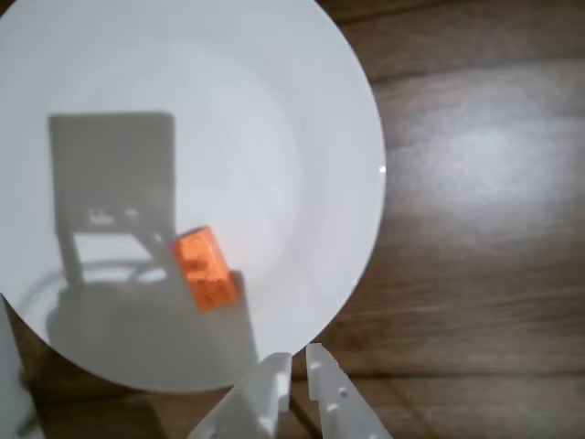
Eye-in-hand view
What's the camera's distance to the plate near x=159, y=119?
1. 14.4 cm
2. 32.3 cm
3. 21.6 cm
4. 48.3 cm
1. 14.4 cm
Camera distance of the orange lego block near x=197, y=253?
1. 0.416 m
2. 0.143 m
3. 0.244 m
2. 0.143 m
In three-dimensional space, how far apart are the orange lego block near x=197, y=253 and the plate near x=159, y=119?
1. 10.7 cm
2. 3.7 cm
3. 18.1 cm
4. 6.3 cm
4. 6.3 cm
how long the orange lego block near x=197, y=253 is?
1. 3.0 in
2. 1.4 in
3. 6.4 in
2. 1.4 in
